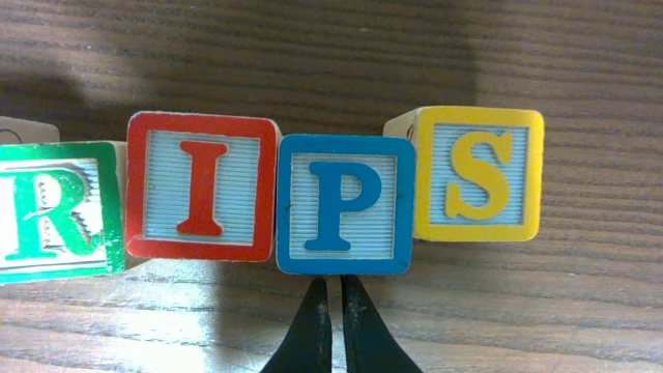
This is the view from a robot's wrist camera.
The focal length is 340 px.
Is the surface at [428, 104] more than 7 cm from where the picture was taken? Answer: Yes.
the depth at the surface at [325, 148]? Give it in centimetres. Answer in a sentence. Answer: Looking through the camera, the surface at [325, 148] is about 7.1 cm away.
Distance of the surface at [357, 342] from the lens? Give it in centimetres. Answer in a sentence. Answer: The camera sees the surface at [357, 342] at a depth of 6.2 cm.
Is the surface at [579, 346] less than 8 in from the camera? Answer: Yes.
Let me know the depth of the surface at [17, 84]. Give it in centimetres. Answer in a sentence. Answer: The surface at [17, 84] has a depth from the camera of 9.3 cm.
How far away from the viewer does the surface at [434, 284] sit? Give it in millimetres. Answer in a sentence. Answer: From the lens, the surface at [434, 284] is about 106 mm away.
